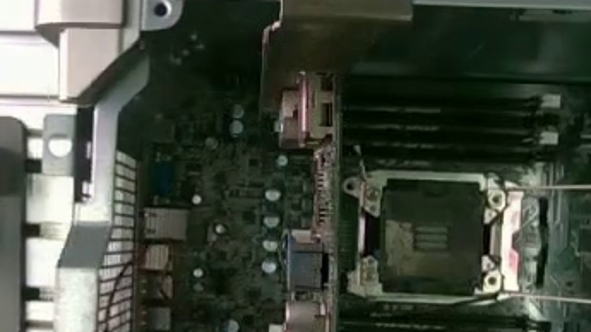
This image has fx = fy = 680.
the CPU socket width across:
3.2 inches
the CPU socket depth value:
15.2 inches
